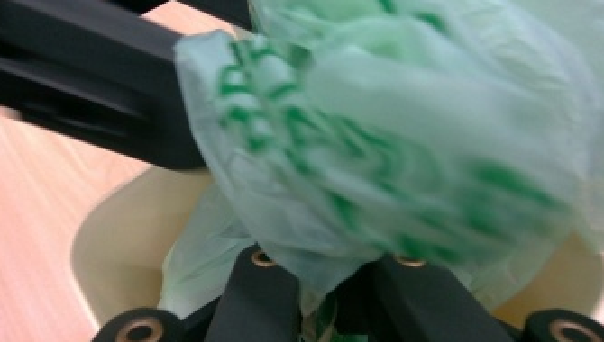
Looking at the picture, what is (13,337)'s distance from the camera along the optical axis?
0.856ft

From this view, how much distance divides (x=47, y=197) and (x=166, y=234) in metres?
0.206

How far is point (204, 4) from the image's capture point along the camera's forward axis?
0.095 m

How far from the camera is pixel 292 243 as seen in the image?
0.069 meters

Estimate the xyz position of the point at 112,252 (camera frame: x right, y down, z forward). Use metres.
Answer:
(-0.083, 0.036, 0.168)

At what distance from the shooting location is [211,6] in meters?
0.095

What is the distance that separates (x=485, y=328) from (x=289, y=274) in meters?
0.032

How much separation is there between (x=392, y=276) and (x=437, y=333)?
14mm

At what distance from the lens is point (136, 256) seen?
18.1cm

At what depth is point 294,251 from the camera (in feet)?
0.235

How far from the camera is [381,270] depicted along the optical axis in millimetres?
74

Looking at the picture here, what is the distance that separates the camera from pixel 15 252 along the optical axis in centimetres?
29.7

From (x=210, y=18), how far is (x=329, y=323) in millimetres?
444

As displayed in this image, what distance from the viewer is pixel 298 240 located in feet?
0.227

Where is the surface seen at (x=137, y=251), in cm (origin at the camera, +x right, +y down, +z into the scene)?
(-7.7, 3.8, 18.1)

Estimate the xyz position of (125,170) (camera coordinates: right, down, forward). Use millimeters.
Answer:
(-158, -1, 341)

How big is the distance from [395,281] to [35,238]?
33.0 cm

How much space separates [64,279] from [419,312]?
0.995ft
